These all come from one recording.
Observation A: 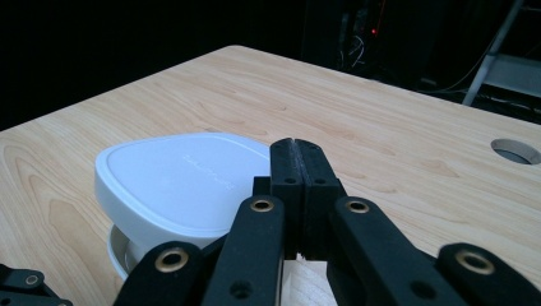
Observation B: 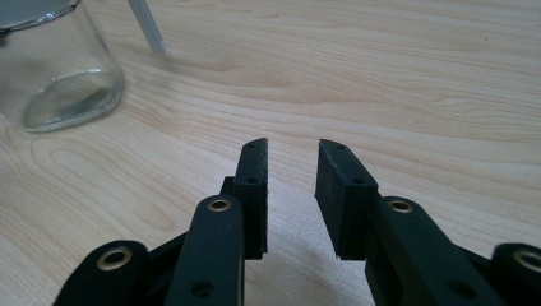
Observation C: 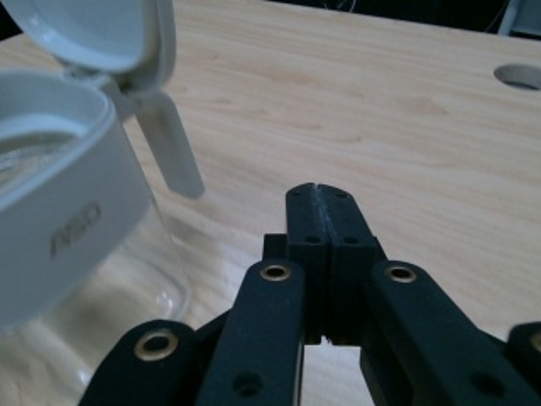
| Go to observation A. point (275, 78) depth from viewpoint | 49 cm |
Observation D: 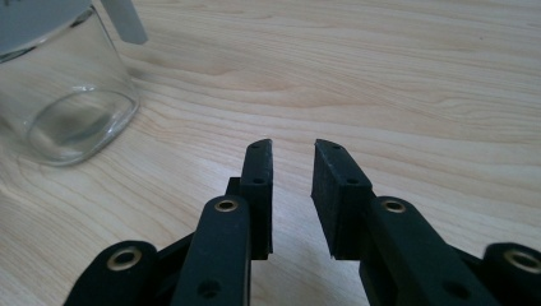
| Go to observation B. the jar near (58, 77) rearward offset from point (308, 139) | 5 cm |
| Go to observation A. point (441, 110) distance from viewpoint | 40 cm |
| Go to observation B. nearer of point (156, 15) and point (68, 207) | Point (68, 207) |
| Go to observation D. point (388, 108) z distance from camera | 18 cm |
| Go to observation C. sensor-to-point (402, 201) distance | 22 cm |
